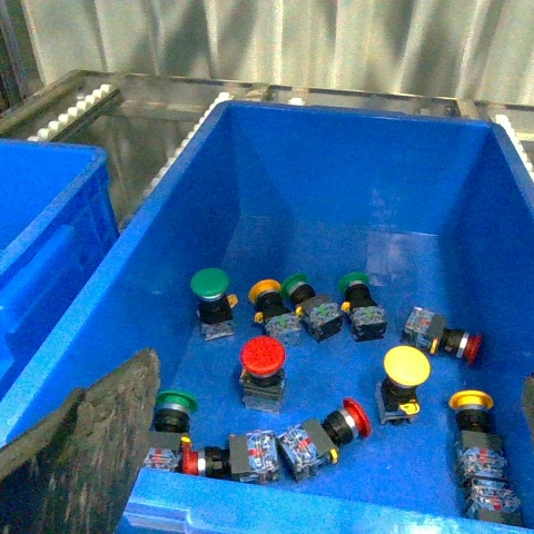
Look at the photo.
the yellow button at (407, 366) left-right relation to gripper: right
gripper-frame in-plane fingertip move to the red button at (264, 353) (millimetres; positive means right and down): -41, 191
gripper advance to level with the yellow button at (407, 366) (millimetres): 224
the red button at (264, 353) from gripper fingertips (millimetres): 302
